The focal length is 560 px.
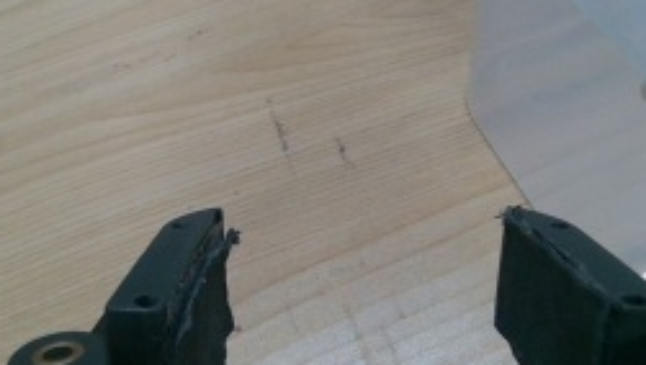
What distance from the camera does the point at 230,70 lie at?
0.835ft

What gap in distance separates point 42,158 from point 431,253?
171mm

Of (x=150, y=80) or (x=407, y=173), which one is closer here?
(x=407, y=173)

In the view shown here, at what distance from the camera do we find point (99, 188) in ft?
0.749

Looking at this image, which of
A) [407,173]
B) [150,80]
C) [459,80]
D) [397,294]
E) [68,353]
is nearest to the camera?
[68,353]

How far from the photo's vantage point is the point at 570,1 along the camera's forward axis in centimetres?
13.9

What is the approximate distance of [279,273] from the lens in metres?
0.199

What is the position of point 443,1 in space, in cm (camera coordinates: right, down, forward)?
(5.5, -8.2, 26.0)

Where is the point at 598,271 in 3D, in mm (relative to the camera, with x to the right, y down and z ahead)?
(39, 13, 80)

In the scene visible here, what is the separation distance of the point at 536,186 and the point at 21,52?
249 mm

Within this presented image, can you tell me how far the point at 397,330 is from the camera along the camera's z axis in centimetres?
18.3

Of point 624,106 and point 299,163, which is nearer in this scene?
point 624,106

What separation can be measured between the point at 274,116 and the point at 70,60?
113 millimetres

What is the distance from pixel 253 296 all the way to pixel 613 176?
0.390 feet

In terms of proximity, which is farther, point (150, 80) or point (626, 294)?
point (150, 80)

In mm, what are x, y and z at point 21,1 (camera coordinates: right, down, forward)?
(-163, -98, 300)

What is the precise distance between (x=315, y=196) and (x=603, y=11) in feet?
0.391

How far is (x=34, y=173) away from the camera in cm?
23.7

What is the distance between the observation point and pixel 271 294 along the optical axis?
0.640ft

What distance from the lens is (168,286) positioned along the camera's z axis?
7.6cm

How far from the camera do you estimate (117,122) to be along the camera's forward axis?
0.808ft

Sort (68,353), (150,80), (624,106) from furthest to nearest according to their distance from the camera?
(150,80), (624,106), (68,353)

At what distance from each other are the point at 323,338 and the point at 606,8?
0.124 m
